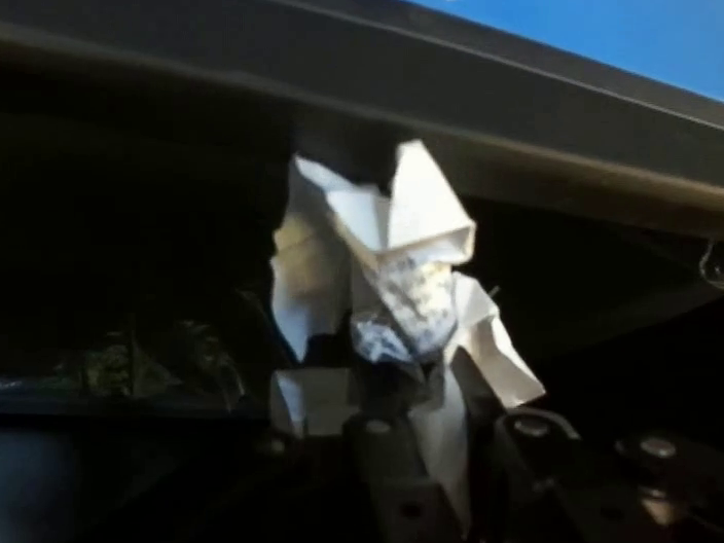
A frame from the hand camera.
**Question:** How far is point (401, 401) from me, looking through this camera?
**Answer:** About 14.2 cm.

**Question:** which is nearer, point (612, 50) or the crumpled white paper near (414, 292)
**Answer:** The crumpled white paper near (414, 292).

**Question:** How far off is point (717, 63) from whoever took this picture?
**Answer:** About 18.4 cm.

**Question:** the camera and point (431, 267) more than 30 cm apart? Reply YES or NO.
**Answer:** NO.

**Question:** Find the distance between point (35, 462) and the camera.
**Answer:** About 47.4 cm.

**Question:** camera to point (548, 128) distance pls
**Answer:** About 14.9 cm.

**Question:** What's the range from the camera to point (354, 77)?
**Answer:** About 12.7 cm.

